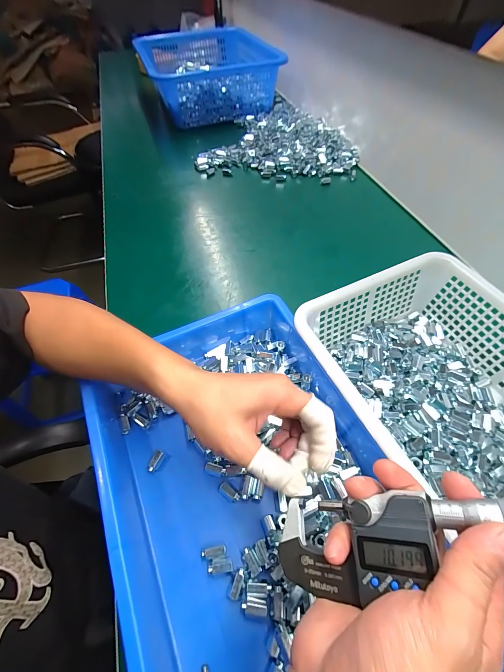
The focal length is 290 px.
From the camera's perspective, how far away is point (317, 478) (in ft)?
0.691

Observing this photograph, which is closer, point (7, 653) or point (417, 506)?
point (417, 506)

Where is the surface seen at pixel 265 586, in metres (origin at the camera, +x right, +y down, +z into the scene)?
(0.012, 0.215, 0.250)

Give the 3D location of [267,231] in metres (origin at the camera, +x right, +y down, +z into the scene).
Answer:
(0.029, -0.195, 0.543)

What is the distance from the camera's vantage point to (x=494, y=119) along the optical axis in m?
0.470

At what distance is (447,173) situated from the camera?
56.6 cm

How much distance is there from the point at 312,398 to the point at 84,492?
0.438 meters

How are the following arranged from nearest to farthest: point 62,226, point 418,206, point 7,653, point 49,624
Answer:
point 7,653, point 49,624, point 418,206, point 62,226

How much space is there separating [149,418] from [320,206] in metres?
0.490

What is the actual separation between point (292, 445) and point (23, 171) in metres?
1.688

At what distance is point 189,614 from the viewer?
247mm

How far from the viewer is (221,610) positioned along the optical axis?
0.247 meters

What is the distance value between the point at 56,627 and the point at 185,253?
19.31 inches

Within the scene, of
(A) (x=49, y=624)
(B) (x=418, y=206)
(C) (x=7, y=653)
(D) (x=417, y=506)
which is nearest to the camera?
(D) (x=417, y=506)

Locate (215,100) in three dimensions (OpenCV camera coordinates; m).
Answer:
(-0.094, -0.616, 0.763)

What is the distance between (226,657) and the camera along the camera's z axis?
231 millimetres

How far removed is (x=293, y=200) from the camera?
0.598m

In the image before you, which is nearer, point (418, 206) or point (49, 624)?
point (49, 624)

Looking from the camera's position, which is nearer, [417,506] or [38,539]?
[417,506]

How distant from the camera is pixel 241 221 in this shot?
0.569 m

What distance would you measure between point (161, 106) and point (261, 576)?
1288 mm

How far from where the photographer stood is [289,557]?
0.608 feet

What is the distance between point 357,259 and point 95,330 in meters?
0.414
